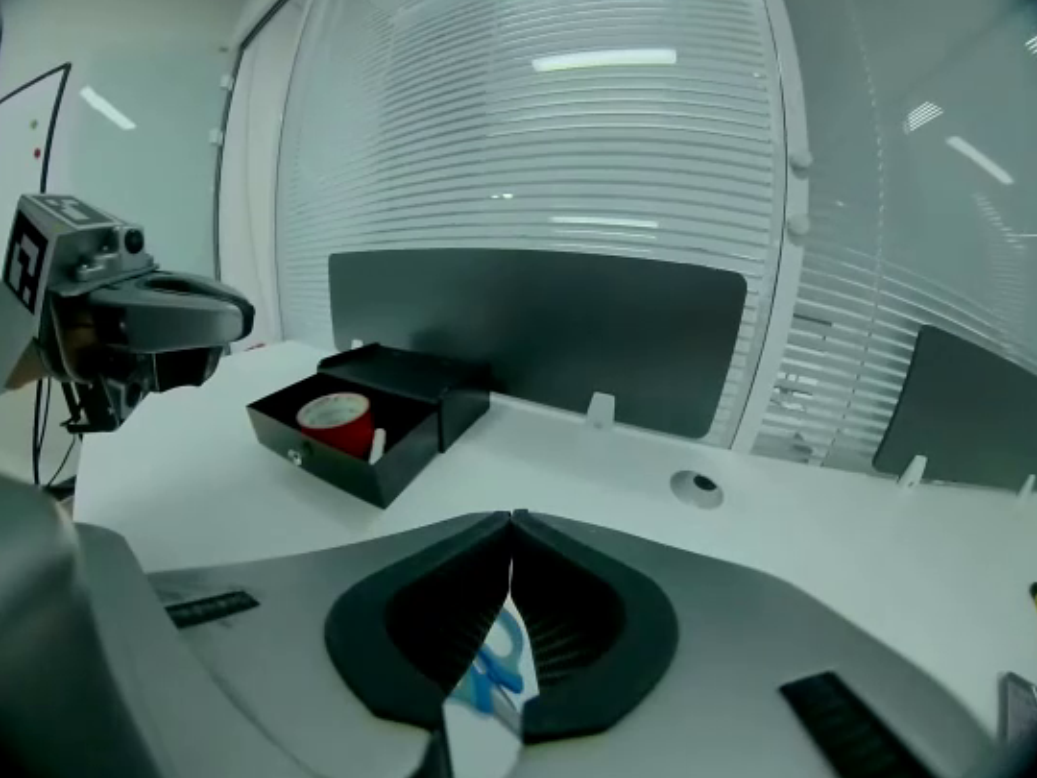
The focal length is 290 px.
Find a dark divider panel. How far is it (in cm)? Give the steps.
Location: (534, 327)
Edges: (516, 396), (542, 251)
Size in pixels = sqrt((542 - 516)**2 + (396 - 251)**2) = 147 px
Actual size ~ 23.2 cm
Depth = focal length * actual size / size in pixels = 290 * 23.2 / 147 = 45.8 cm
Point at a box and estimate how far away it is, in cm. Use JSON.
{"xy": [365, 475], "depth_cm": 24.1}
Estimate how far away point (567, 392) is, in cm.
44.1
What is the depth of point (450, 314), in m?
0.49
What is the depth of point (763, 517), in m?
0.25
